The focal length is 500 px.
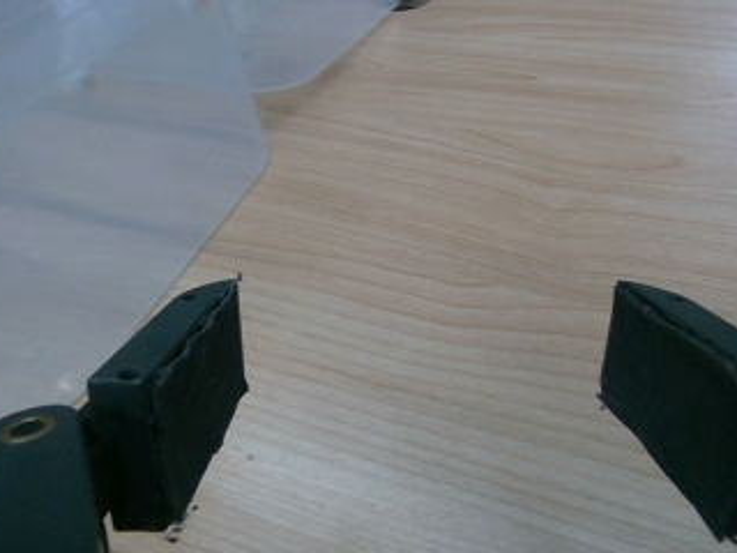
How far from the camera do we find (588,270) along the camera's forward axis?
0.614 ft

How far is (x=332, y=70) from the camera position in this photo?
309 millimetres

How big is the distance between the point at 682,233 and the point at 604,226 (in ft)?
0.10

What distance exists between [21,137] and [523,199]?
0.18 metres

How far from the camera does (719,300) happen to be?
0.17m

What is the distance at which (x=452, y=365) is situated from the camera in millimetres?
168

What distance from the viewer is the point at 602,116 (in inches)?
9.79

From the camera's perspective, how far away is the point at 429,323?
0.18 metres

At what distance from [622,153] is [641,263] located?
6.9 centimetres

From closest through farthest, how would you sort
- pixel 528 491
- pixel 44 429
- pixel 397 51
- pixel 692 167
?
pixel 44 429 < pixel 528 491 < pixel 692 167 < pixel 397 51

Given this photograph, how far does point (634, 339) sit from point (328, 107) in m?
0.23

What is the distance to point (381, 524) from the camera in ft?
0.46

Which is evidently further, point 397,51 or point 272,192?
point 397,51

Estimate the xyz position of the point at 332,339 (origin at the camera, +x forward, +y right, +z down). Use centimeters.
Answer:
(18.0, -1.3, 2.3)

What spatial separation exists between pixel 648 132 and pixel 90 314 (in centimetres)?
25.5

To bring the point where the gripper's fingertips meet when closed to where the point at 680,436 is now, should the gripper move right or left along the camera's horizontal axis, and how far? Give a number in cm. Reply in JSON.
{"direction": "right", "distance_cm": 3.6}

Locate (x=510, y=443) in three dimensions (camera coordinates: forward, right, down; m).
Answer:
(0.149, 0.042, 0.050)

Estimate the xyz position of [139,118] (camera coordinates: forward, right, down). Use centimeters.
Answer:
(17.7, -8.0, -5.5)

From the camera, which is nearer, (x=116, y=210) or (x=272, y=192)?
(x=116, y=210)

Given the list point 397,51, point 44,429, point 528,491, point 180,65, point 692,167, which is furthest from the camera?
point 397,51

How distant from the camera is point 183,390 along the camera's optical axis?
73 mm

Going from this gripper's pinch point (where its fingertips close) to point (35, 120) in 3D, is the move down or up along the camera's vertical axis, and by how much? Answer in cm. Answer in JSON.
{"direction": "up", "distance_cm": 5.1}

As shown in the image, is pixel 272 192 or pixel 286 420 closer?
pixel 286 420

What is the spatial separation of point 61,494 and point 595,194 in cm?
21.4

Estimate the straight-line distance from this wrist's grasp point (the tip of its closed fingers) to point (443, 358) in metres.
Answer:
0.06

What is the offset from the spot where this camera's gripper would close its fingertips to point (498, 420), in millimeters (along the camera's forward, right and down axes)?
(42, 29, 38)

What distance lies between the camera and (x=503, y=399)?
15.8cm
